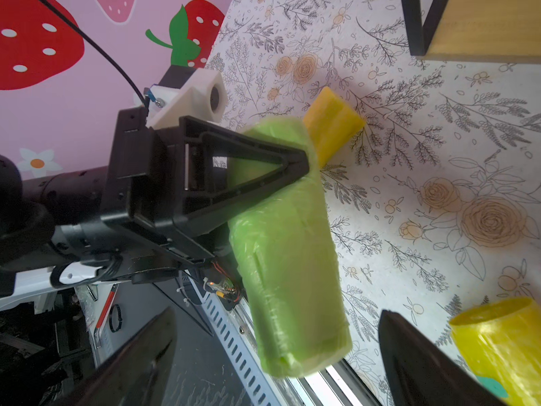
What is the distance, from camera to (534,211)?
0.167 meters

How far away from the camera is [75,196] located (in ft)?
0.461

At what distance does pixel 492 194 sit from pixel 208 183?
8.78 inches

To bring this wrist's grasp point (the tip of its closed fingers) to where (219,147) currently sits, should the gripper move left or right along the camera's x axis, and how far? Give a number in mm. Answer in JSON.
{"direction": "left", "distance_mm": 32}

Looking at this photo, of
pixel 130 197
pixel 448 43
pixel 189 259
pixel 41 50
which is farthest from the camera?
pixel 41 50

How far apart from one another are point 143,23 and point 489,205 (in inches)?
22.38

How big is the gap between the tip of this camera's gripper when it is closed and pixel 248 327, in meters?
0.249

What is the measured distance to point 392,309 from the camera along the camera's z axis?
21.8cm

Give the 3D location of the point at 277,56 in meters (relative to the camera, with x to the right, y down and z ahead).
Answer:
(0.010, -0.207, 0.342)

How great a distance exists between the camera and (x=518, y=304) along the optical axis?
15.4 centimetres

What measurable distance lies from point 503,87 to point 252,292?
0.251m

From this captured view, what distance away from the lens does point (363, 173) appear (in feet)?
0.811

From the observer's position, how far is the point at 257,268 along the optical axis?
121 mm

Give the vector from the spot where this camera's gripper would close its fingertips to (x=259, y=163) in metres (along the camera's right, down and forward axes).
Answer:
(-0.009, -0.071, 0.040)

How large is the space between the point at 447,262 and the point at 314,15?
0.324 metres

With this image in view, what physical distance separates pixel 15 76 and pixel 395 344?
0.575 meters

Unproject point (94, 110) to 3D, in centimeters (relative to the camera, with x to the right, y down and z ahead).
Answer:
(-34.0, -16.8, 44.4)

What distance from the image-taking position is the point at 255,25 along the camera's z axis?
38.1cm

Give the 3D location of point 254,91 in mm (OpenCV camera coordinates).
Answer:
(-25, -167, 364)

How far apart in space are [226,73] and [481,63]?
362mm

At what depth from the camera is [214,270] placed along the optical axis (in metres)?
0.336

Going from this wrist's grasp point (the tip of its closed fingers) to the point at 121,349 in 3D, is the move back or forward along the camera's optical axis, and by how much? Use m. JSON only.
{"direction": "back", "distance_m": 0.020}

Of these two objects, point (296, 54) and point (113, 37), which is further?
point (113, 37)

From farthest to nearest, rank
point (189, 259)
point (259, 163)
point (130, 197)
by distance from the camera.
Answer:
point (189, 259), point (259, 163), point (130, 197)

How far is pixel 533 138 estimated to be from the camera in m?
0.171

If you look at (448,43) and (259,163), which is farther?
(448,43)

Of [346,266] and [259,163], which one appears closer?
[259,163]
